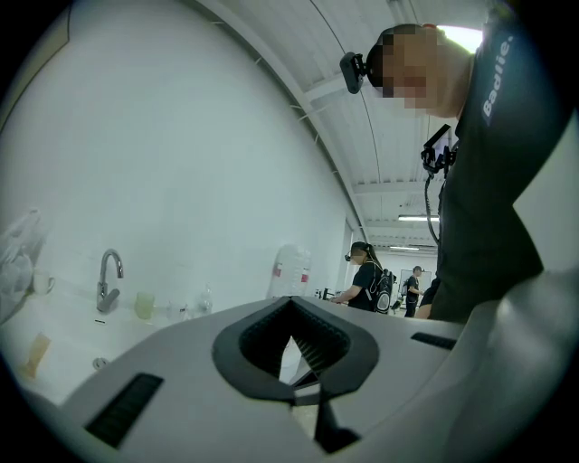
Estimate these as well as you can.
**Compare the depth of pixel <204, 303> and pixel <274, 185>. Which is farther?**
I'd go with pixel <274, 185>.

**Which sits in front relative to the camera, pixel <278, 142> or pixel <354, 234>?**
Pixel <278, 142>, I think.

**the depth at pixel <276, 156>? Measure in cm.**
Roughly 104.5cm from the viewpoint.

